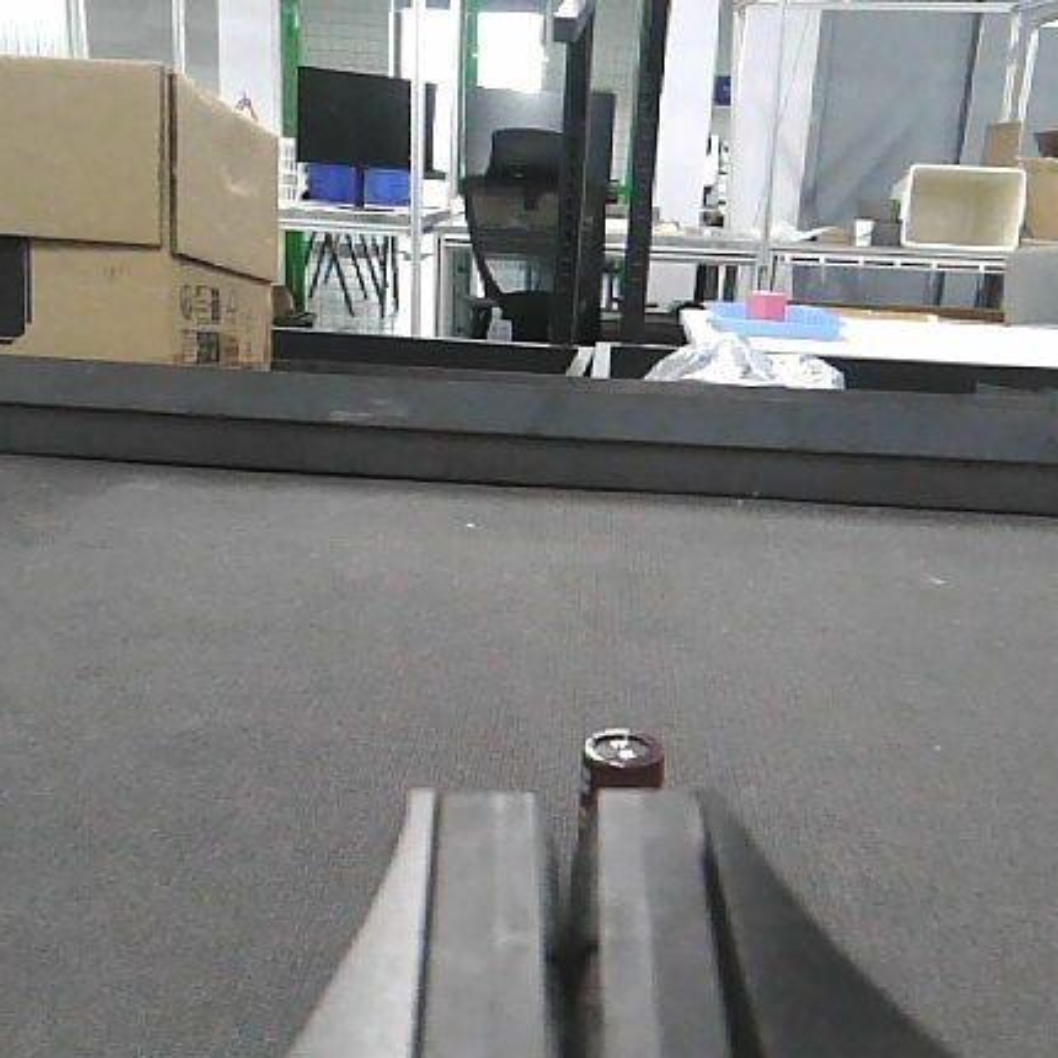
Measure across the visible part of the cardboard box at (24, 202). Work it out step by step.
Actual size ≈ 20.9 cm
Opposite edges: (16, 354), (33, 59)
Apparent size = √((33 - 16)² + (354 - 59)²) = 295 px
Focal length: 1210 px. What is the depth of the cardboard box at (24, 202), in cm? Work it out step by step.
Distance from the camera = focal length × actual size / apparent size = 1210 × 20.9 / 295 = 85.7 cm
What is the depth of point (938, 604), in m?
0.698
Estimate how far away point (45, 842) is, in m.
0.417
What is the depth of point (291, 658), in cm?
57.9
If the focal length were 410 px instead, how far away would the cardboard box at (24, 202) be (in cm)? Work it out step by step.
Distance from the camera = focal length × actual size / apparent size = 410 × 20.9 / 295 = 29.0 cm
